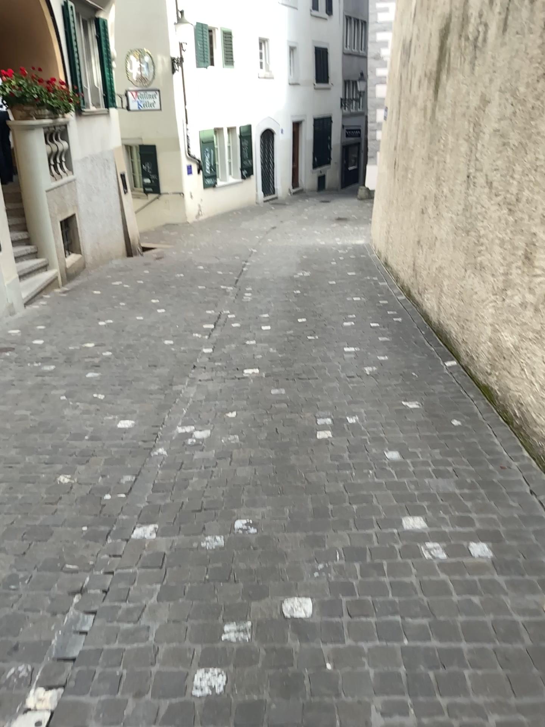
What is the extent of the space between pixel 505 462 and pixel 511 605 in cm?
116

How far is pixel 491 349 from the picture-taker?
3.87 m

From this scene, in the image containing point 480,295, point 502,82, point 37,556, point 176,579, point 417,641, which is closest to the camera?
point 417,641

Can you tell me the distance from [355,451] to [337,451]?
94 millimetres

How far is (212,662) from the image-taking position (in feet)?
6.18

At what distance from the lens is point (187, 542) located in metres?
2.54

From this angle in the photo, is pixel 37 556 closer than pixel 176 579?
No

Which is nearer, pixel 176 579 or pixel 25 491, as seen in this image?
pixel 176 579

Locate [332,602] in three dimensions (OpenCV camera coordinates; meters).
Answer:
(0.21, 0.87, 2.12)

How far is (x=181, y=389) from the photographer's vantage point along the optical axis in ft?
14.6

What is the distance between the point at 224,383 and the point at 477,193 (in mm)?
2255

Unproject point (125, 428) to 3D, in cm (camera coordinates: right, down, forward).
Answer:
(-91, 46, 376)

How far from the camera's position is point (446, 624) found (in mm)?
1994

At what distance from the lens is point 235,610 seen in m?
2.11

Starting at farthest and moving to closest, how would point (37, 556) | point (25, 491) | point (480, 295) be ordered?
point (480, 295) > point (25, 491) > point (37, 556)

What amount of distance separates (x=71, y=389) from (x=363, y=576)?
293 centimetres

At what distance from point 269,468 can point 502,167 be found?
2315mm

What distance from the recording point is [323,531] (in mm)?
2566

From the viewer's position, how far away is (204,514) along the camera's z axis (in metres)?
2.76

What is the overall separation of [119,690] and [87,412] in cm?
246

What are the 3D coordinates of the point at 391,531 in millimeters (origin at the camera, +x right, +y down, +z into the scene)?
(507, 739, 2541)

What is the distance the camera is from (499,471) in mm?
3041

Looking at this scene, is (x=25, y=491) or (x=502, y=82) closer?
(x=25, y=491)
